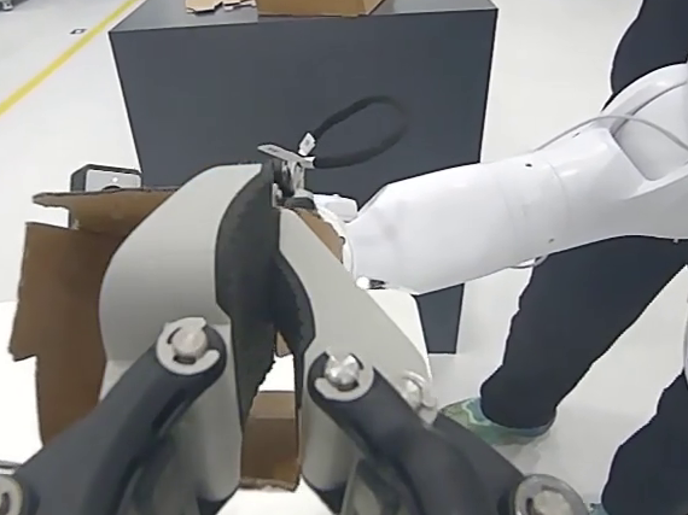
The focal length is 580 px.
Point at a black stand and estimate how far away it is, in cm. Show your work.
Pixel: (308, 93)
Edge pixels: (125, 104), (489, 79)
Span in the image = sqrt((489 - 125)^2 + (104 - 79)^2) = 365 px
Actual span ≈ 71.1 cm
Distance = focal length * actual span / span in the image = 580 * 71.1 / 365 = 113.0 cm
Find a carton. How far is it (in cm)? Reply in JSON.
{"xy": [64, 303], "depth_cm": 17.3}
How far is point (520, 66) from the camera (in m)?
3.118
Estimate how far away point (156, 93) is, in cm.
115.5
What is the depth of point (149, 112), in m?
1.179
